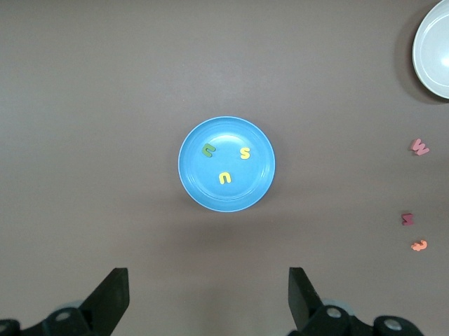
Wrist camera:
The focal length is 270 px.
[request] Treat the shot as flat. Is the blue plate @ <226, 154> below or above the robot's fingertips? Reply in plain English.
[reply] In the shot, the blue plate @ <226, 154> is above the robot's fingertips.
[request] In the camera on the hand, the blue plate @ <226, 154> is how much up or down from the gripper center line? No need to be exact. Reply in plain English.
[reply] Jog 0.06 meters up.
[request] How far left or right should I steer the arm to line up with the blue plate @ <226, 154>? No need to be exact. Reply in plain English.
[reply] My estimate is 0.01 meters to the right.
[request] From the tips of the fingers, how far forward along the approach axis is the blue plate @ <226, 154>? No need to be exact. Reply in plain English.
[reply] Around 0.41 meters forward.
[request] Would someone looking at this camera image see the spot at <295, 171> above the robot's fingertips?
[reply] Yes.
